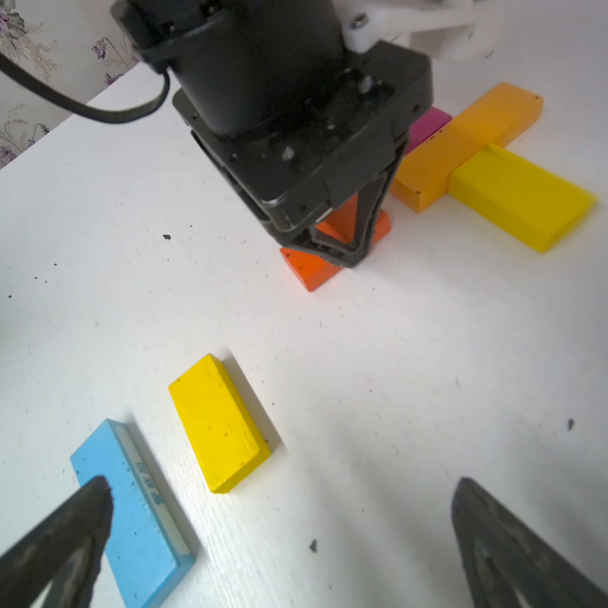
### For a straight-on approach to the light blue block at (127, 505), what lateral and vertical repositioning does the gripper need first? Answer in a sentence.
Aiming the tool tip at the light blue block at (127, 505) without moving forward requires 0.073m left and 0.071m down.

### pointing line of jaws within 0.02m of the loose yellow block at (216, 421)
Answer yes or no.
no

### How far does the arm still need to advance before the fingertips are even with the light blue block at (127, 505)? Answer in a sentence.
Along the tool axis, the light blue block at (127, 505) sits beyond the tool tip by 0.045m.

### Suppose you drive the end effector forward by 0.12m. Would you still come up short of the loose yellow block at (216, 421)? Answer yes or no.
no

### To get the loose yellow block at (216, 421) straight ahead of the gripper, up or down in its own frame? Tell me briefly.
It's down in the gripper's frame.

